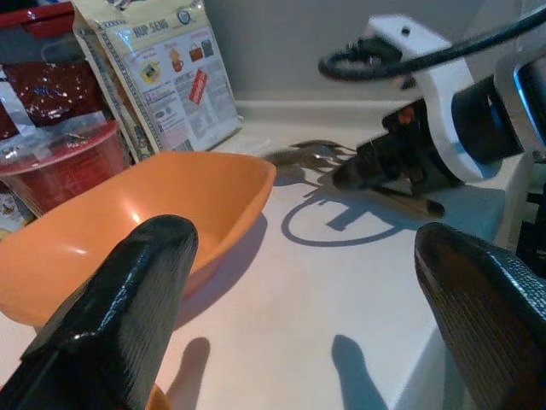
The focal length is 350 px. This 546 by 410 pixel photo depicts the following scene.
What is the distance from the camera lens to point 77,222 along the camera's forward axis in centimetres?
28.5

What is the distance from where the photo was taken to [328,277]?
8.99 inches

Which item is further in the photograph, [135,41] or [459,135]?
[135,41]

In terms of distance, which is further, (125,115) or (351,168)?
(125,115)

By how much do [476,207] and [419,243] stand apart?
0.188m

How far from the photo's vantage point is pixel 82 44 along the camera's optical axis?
38.8 cm

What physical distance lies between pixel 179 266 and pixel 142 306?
21mm

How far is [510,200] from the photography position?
28.1 centimetres

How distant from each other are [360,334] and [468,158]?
0.113 metres

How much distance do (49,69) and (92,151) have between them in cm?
15.3

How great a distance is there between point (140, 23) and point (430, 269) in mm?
406

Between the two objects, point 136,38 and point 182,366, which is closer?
point 182,366

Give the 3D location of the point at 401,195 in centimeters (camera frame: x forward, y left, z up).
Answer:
(27.0, -9.8, 0.7)

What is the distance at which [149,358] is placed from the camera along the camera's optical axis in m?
0.074

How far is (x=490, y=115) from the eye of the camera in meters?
0.176

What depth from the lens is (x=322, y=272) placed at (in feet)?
0.766

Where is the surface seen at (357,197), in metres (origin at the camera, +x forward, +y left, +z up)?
(0.298, -0.071, 0.005)

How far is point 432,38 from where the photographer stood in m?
0.202

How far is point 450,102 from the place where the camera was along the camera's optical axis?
0.635 ft

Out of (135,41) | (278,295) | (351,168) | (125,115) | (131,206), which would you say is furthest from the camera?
(125,115)

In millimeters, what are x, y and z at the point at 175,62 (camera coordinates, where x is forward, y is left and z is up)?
(414, 118, 167)

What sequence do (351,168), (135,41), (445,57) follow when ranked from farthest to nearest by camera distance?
(135,41)
(351,168)
(445,57)

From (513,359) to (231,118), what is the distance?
467 millimetres
